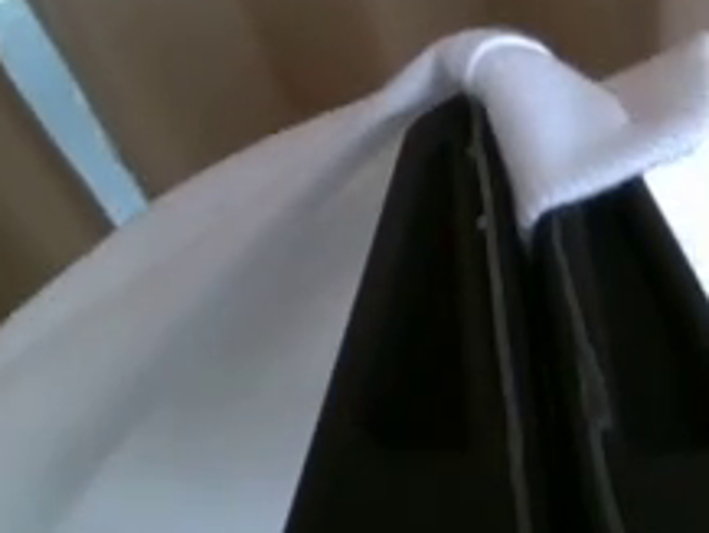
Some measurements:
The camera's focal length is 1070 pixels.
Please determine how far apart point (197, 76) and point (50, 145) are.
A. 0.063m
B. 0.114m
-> B
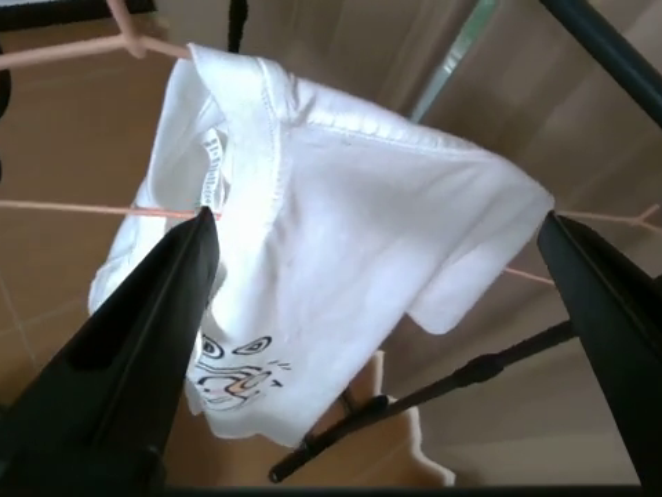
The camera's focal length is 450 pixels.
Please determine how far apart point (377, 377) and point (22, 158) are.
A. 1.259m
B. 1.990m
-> A
